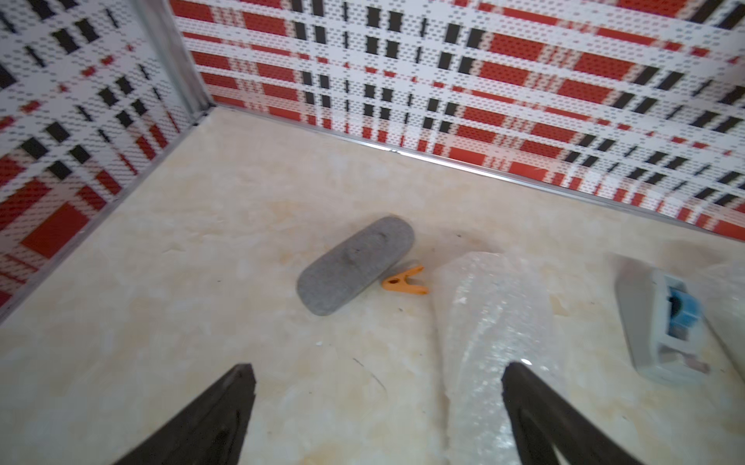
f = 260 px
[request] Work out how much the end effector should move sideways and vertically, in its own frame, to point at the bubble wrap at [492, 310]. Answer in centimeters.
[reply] 10.8 centimeters right; 8.3 centimeters down.
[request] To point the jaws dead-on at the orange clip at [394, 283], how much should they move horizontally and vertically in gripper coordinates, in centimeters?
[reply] 2.3 centimeters right; 11.5 centimeters down.
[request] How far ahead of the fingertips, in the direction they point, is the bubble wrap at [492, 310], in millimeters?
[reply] About 122 millimeters.
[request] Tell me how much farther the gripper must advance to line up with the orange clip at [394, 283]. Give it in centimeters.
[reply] About 20.1 centimeters.
